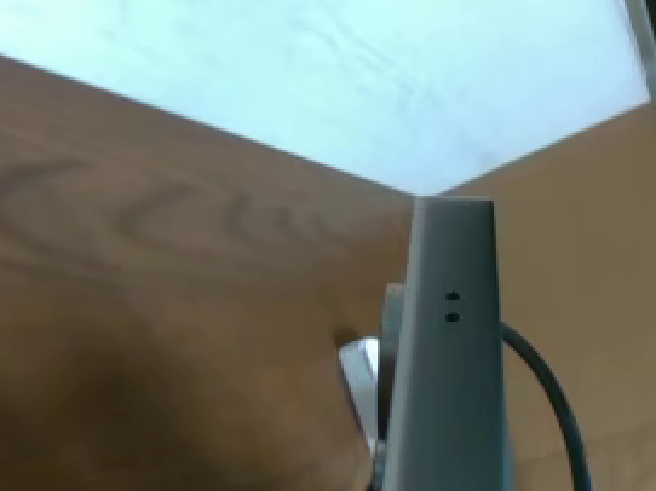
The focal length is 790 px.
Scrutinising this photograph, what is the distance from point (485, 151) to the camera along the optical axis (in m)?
1.03

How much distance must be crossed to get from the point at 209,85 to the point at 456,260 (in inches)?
22.07

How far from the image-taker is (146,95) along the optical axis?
24.88 inches

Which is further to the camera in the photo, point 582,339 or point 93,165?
point 582,339

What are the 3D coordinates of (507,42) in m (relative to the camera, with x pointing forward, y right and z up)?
(0.719, 0.167, 0.188)

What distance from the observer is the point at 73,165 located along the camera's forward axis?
544 millimetres

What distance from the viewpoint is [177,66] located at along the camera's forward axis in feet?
1.98

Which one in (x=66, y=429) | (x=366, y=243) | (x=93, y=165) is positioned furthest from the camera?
(x=366, y=243)

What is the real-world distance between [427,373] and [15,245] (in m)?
0.42

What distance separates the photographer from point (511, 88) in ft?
2.74

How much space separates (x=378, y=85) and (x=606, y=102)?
0.41 meters

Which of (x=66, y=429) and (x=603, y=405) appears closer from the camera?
(x=66, y=429)

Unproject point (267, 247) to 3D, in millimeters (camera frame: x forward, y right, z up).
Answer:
(721, -51, -3)

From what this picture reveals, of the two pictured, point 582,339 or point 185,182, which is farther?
point 582,339

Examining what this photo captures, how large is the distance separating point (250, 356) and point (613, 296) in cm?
60.9

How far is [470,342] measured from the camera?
97mm

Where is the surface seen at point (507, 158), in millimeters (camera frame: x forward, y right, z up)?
(1107, 258, 124)

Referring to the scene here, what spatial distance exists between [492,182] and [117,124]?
0.68 metres

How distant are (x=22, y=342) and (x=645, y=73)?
31.45 inches

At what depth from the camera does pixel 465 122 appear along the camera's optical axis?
2.955ft

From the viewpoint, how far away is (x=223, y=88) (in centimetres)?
65.7

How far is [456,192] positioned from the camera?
46.14 inches

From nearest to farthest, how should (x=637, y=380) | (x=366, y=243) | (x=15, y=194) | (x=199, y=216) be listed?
(x=15, y=194) → (x=199, y=216) → (x=366, y=243) → (x=637, y=380)
